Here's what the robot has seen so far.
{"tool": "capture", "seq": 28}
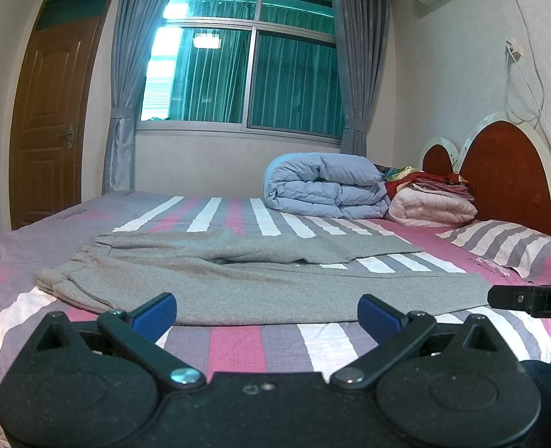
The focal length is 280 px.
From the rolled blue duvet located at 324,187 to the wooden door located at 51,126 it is 1.9 meters.
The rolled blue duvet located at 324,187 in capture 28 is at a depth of 1.1 meters.
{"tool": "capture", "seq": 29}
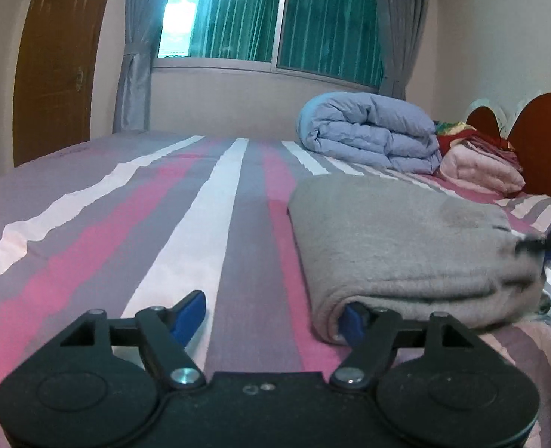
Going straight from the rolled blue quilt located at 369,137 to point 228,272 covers 0.8 meters.
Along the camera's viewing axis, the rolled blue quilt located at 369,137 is 0.9 meters out.
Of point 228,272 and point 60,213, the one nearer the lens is point 228,272.
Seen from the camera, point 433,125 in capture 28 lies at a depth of 1.6 meters.
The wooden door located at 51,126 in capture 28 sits 1.5 meters from the camera.
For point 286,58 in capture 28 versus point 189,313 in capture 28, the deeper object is point 286,58 in capture 28.
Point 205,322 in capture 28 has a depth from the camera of 0.3 meters.
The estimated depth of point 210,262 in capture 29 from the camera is 0.2 meters.
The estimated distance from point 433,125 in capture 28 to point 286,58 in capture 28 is 1.2 meters.
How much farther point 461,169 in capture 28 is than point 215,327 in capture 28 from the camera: 1.0 meters.
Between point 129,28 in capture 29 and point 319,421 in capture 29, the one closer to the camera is point 319,421 in capture 29.
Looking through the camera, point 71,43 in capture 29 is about 1.2 meters away.
